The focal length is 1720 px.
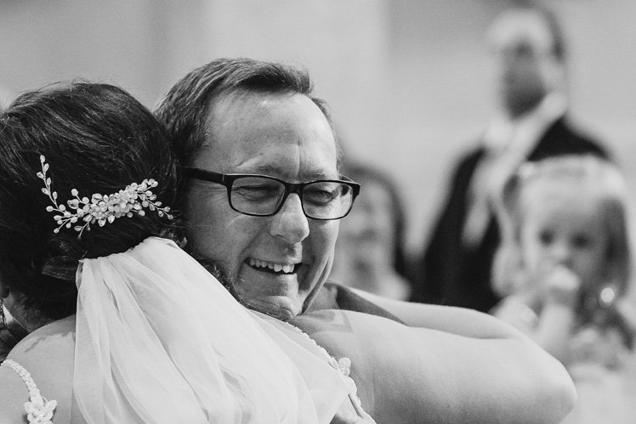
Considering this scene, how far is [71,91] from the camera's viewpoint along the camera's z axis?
7.30 ft

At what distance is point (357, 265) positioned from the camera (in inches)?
222

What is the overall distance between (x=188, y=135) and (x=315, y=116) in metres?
0.17

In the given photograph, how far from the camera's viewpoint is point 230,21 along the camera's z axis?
7331mm

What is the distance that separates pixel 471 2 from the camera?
816 centimetres

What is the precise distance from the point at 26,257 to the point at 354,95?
5.28 metres

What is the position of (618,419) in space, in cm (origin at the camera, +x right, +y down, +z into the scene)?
(66, 46, 381)

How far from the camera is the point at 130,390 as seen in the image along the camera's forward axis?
2049 mm

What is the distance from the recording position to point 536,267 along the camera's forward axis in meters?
4.37

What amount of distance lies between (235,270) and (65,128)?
30cm

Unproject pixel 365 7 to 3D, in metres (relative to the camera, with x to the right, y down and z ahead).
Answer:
(0.21, -0.89, 7.52)

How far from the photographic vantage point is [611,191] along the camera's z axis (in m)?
4.43

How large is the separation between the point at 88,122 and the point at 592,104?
6.38 metres

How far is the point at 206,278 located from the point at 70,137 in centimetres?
25

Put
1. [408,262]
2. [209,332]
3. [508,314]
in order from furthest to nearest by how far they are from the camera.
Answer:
[408,262] → [508,314] → [209,332]

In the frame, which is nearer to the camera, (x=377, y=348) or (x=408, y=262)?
(x=377, y=348)

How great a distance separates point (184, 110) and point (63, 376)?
42 centimetres

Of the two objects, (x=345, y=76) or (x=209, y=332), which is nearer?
(x=209, y=332)

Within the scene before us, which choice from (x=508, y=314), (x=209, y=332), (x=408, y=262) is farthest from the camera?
(x=408, y=262)

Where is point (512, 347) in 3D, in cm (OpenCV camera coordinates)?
(28, 20, 250)

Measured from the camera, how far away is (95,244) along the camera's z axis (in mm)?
2164

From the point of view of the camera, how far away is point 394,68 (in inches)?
316

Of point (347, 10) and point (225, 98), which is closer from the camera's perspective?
point (225, 98)
